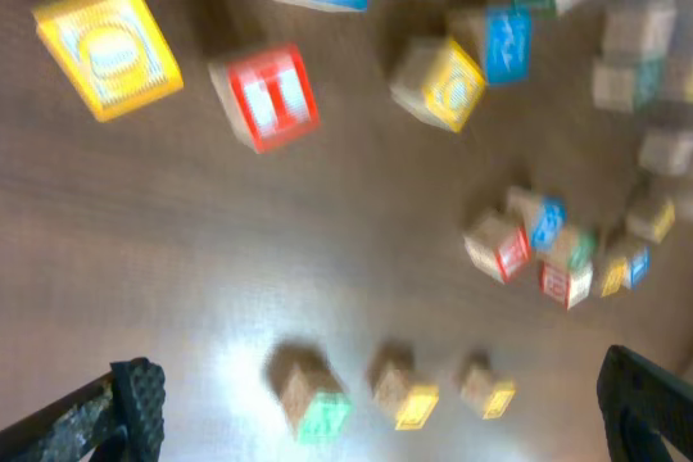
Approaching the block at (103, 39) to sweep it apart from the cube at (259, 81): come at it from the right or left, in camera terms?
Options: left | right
right
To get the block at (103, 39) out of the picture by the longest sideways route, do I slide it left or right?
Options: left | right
right
